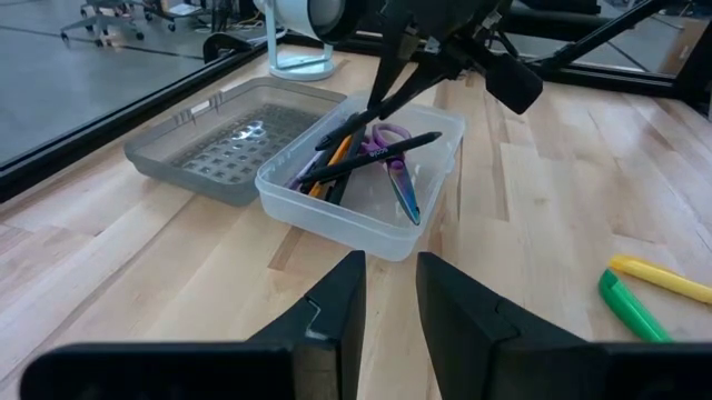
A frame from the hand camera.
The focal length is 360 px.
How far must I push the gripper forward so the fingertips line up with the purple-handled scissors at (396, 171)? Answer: about 20.2 cm
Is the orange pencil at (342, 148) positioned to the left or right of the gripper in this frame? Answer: left
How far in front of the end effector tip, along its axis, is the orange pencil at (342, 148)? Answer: about 24.7 cm
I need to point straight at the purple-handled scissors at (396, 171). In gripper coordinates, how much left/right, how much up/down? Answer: right by 2.1 cm; down by 2.4 cm
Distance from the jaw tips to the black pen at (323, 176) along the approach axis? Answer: about 20.1 cm
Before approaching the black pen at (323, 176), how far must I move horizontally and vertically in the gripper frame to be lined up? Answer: left by 4.2 cm; down by 2.7 cm
